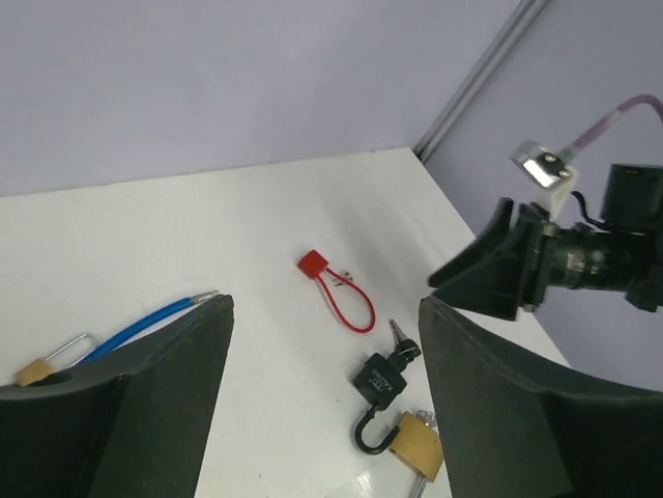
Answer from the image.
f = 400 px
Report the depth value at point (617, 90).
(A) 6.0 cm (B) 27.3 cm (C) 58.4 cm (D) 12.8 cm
C
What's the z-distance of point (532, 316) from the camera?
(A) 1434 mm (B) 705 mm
B
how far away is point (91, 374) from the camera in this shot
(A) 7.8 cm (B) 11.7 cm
A
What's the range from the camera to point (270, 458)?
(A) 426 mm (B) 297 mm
A
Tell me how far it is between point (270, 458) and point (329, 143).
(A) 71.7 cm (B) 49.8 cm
B
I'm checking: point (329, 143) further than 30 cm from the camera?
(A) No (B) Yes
B
